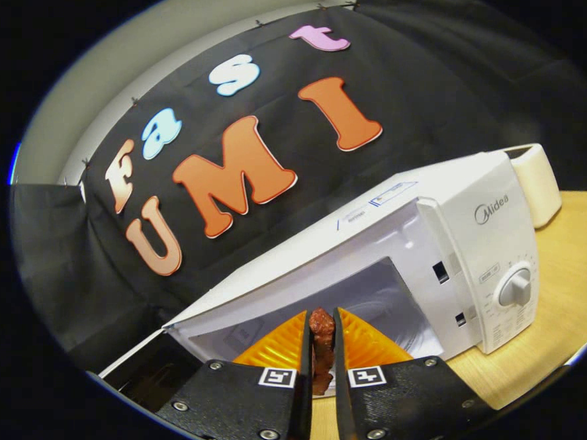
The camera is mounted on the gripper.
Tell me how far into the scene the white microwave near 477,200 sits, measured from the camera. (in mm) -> 93 mm
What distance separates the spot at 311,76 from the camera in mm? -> 517 mm
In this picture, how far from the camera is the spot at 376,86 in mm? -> 489 mm
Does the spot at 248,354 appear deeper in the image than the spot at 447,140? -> No
